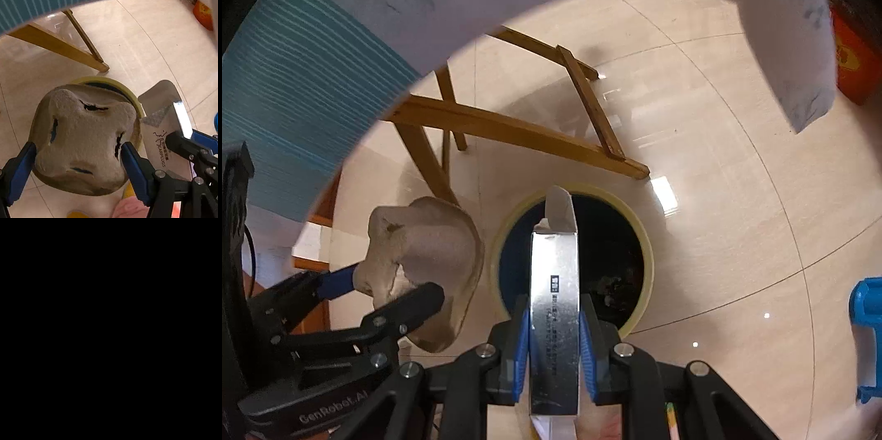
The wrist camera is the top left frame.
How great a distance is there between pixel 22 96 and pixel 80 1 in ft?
1.86

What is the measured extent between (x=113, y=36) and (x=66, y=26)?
237 millimetres

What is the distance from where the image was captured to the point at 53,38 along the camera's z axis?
0.855 feet

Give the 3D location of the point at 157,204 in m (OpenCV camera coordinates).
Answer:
(0.026, 0.044, 0.056)

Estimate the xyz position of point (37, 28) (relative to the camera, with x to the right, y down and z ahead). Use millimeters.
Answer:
(-121, -148, 209)

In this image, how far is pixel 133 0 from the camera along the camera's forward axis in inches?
28.35

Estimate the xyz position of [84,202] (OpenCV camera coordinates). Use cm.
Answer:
(-7.8, 38.6, 50.5)

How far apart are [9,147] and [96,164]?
0.58 meters

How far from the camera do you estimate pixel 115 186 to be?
0.09 meters

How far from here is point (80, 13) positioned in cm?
63.9

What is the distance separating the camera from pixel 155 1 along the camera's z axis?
29.88 inches

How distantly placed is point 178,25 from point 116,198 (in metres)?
1.00

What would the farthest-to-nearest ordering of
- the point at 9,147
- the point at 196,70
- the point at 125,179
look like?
the point at 196,70, the point at 9,147, the point at 125,179

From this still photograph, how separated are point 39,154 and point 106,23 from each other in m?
0.73

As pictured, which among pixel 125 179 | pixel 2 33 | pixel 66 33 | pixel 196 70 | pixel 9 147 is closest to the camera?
pixel 2 33

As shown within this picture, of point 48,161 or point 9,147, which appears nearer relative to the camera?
point 48,161

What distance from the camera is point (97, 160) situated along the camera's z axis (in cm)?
8.6

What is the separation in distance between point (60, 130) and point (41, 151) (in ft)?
0.06

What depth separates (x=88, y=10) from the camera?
65.1cm

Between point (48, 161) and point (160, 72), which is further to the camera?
point (160, 72)

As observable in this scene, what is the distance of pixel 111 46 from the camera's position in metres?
0.62

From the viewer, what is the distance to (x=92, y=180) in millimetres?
89

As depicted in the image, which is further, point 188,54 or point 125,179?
point 188,54
